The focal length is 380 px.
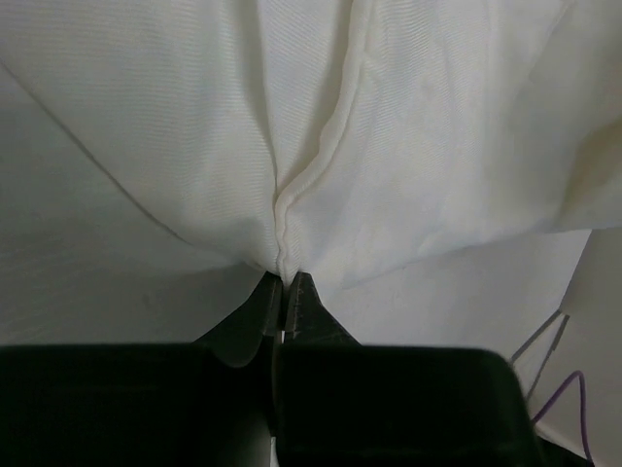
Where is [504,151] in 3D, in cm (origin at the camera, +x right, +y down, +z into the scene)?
(12.3, -5.2, 23.1)

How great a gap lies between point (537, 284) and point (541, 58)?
0.331 metres

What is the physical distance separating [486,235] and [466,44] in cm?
11.7

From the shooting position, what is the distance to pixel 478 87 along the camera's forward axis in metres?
0.191

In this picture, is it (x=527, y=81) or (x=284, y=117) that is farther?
(x=527, y=81)

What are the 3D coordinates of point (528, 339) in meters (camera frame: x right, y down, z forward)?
(0.343, 0.155, 0.576)

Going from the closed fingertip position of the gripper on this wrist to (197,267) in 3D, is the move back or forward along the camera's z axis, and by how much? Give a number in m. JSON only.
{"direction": "back", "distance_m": 0.021}

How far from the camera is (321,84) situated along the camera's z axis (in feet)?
0.440

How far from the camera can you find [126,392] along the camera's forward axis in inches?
1.23

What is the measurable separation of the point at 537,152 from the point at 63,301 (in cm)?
26.8

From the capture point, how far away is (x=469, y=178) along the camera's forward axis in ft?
0.709

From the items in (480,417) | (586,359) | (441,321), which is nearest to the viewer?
(480,417)

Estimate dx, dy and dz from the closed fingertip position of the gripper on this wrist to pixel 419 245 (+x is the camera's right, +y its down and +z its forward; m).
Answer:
(0.068, -0.012, 0.058)

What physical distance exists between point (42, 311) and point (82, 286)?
11 millimetres

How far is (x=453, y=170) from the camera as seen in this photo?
202 mm

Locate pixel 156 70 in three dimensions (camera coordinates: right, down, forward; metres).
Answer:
(-0.038, -0.043, 0.097)

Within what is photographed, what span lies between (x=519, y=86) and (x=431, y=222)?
97mm

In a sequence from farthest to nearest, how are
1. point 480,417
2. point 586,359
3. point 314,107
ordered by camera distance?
point 586,359 > point 314,107 > point 480,417

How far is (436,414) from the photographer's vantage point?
0.030 m

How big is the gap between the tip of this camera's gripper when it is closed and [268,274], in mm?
13

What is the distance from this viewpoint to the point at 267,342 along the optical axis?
0.079 meters

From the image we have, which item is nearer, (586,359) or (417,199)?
(417,199)

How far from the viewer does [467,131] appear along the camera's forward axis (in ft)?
0.654

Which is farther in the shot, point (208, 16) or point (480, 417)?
point (208, 16)

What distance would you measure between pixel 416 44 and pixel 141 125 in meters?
0.113

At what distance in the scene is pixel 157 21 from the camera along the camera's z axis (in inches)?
3.67

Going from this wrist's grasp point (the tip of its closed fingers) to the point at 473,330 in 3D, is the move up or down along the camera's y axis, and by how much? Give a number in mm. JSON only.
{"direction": "down", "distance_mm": 74}
